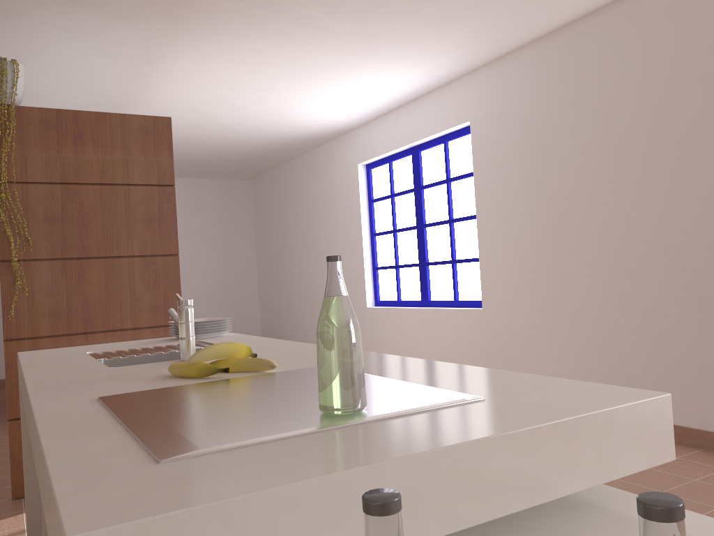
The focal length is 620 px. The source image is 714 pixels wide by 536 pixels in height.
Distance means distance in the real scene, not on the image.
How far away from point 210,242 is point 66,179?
5.19 m

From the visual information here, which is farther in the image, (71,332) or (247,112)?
(247,112)

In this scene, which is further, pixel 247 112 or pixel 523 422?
pixel 247 112

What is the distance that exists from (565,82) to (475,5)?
2.71ft

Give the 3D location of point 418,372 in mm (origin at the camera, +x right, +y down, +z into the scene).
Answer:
(127, 214, 1269)

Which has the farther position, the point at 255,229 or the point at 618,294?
the point at 255,229

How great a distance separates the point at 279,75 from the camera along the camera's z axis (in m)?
4.45

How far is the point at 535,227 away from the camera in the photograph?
4177mm

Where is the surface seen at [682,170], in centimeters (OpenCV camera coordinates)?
(172, -51, 326)

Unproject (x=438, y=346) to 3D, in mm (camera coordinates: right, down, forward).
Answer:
(680, 657, 5176)

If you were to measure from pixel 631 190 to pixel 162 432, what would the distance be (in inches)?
130

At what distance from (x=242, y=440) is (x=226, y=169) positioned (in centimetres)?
746

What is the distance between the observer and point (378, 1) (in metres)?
3.36

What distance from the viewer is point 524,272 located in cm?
428

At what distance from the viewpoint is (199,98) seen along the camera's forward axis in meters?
4.89

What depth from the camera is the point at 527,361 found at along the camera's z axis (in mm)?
4296

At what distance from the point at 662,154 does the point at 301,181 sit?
15.2ft

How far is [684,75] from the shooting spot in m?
3.23

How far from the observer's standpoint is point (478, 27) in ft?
12.5

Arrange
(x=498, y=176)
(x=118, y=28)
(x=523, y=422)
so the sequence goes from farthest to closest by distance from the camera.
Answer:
(x=498, y=176) > (x=118, y=28) > (x=523, y=422)

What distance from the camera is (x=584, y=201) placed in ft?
12.5

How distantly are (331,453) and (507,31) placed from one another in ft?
12.3

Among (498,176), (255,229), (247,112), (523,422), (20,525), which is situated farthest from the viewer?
(255,229)
